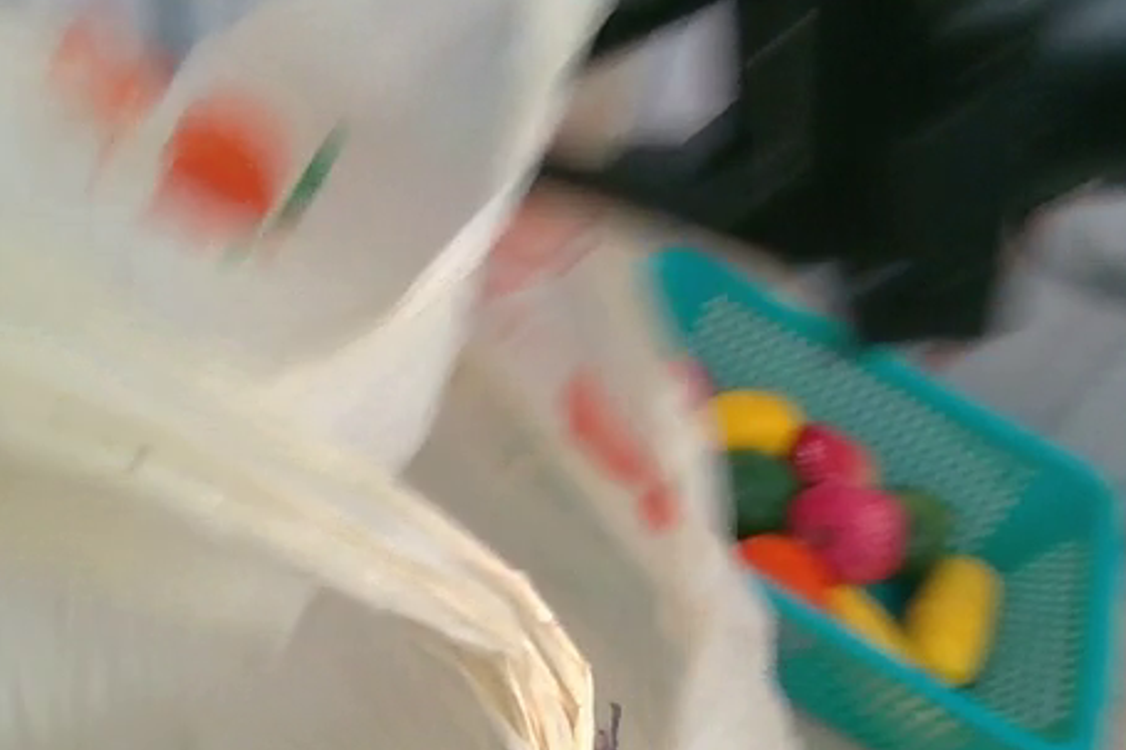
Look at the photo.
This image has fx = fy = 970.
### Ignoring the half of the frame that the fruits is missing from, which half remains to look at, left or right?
right

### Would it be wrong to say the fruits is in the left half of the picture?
yes

